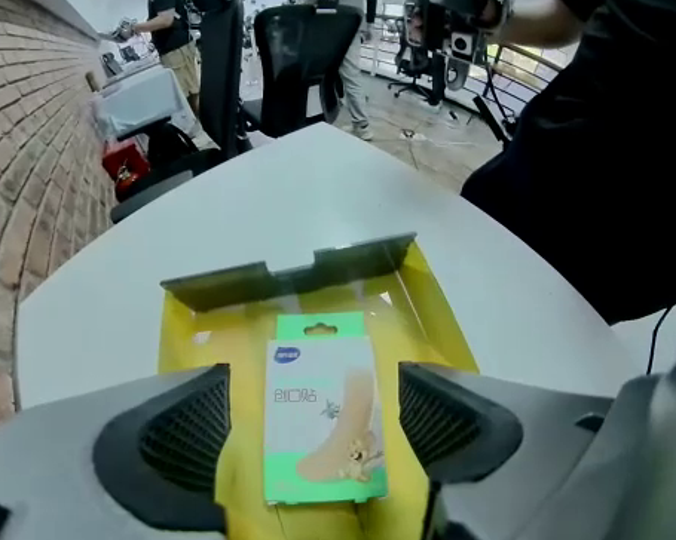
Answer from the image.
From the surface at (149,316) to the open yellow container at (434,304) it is 0.26 m.
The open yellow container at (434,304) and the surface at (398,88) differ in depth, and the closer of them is the open yellow container at (434,304).
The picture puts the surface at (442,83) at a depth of 2.03 m.
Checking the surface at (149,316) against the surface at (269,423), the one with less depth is the surface at (269,423).
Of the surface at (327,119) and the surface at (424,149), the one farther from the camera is the surface at (424,149).
